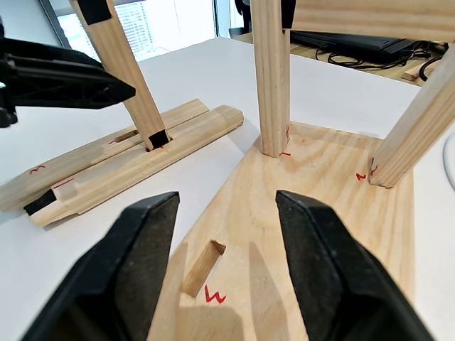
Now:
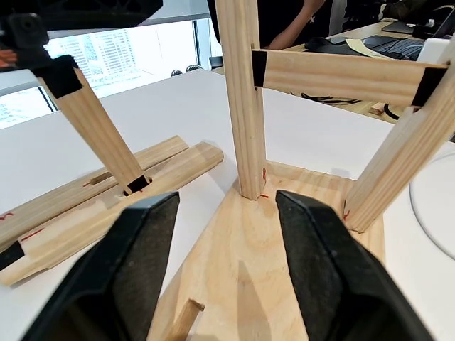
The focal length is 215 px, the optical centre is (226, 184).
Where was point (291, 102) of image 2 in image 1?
[317, 68]
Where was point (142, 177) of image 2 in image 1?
[164, 132]
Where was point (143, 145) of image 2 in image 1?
[165, 108]
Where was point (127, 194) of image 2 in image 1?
[149, 150]
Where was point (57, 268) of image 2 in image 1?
[86, 216]
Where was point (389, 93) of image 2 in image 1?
[429, 28]
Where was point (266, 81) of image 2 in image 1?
[295, 21]
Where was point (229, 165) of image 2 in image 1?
[249, 127]
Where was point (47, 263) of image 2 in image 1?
[77, 210]
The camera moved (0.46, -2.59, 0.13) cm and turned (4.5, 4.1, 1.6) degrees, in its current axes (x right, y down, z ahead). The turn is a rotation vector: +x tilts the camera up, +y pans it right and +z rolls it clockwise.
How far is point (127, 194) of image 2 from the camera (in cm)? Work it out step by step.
In image 1: (149, 150)
Lens distortion: small
With the camera's turn undone = (149, 150) rotated by (-4.5, -4.1, -1.6) degrees = (131, 169)
Disparity in y = 169 - 194 = -25 px
Pixels from centre = 169 - 184 = -15 px
Depth = (focal length × move down - pixels from centre × move ahead) / disparity = (215 × (-2.59) - (-15) × 0.13) / (-25) = (-556.85 - (-1.95)) / (-25) = -554.9 / (-25) = 22.2 cm
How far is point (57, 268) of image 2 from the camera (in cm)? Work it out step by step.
In image 1: (86, 216)
Lens distortion: small
With the camera's turn undone = (86, 216) rotated by (-4.5, -4.1, -1.6) degrees = (62, 240)
Disparity in y = 240 - 268 = -28 px
Pixels from centre = 240 - 184 = 56 px
Depth = (focal length × move down - pixels from centre × move ahead) / disparity = (215 × (-2.59) - 56 × 0.13) / (-28) = (-556.85 - 7.28) / (-28) = -564.13 / (-28) = 20.1 cm
